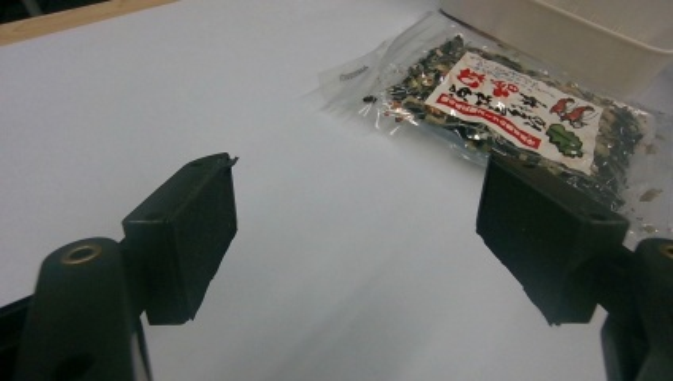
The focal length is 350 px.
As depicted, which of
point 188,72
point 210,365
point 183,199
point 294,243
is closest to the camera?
point 183,199

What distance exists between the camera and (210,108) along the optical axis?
24.9cm

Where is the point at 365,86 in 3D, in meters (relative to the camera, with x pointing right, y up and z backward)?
(0.023, 0.083, -0.273)

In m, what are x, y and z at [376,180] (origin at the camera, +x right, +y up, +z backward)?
(0.026, 0.007, -0.224)

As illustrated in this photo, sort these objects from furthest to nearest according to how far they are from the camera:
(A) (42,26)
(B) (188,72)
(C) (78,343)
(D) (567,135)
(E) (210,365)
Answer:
(A) (42,26) > (B) (188,72) > (D) (567,135) > (E) (210,365) > (C) (78,343)

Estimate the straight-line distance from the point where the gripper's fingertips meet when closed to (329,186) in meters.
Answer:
0.11

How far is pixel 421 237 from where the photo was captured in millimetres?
201

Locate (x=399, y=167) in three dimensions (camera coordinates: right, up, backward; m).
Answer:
(0.042, 0.016, -0.233)

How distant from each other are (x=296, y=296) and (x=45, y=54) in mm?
275

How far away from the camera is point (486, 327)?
17.2 centimetres

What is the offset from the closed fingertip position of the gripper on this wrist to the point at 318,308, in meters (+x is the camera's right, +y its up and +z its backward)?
(-0.014, -0.062, -0.061)

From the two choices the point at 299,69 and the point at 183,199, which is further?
the point at 299,69

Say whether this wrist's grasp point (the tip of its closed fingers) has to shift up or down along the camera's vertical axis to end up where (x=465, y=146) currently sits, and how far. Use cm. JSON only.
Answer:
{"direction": "up", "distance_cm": 2.5}

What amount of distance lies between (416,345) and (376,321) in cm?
2.1

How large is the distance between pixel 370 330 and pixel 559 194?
0.11 meters

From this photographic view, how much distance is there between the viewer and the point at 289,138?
0.783 feet

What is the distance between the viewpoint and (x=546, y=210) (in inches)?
3.14

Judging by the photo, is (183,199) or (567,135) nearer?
(183,199)

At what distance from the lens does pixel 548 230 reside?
80mm

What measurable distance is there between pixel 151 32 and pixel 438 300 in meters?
0.32

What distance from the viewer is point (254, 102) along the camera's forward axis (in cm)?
25.8

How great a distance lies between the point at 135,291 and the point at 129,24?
1.066ft

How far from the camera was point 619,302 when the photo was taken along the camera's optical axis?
6.6cm

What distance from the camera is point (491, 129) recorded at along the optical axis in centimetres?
24.0

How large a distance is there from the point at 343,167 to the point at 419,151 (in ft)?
0.19

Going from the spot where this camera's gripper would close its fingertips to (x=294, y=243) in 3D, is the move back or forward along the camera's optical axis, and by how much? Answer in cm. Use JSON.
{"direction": "forward", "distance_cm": 8.1}
